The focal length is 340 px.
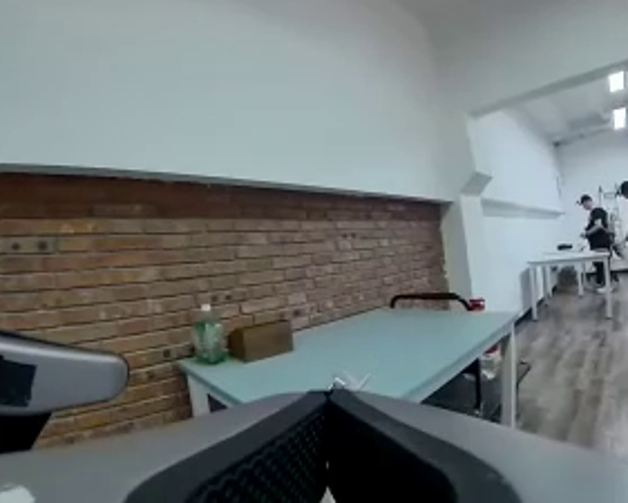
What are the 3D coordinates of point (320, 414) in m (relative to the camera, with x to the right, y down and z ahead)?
(0.002, 0.051, 0.101)

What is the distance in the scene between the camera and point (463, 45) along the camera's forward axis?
2282 millimetres

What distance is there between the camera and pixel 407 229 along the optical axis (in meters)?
2.206

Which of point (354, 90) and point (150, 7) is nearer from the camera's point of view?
point (150, 7)

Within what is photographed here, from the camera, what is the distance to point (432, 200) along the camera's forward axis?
2.229m

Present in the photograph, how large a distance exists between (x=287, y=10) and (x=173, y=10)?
2.107 ft

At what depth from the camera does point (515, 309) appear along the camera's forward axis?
3.488 meters

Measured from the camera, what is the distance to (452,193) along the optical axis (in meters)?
2.410

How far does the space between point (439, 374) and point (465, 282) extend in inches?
69.63

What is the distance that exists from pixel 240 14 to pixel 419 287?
75.92 inches

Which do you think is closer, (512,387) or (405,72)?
(512,387)

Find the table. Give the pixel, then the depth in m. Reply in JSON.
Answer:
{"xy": [360, 352], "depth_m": 1.110}

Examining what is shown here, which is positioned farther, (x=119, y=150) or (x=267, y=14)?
(x=267, y=14)

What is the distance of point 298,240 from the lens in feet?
5.212

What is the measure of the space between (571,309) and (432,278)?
2.924 m

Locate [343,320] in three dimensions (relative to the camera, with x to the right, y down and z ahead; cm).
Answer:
(14.5, 35.1, 168.2)

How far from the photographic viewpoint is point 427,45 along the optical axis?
8.135 feet

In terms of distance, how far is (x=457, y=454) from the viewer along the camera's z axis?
0.068 metres
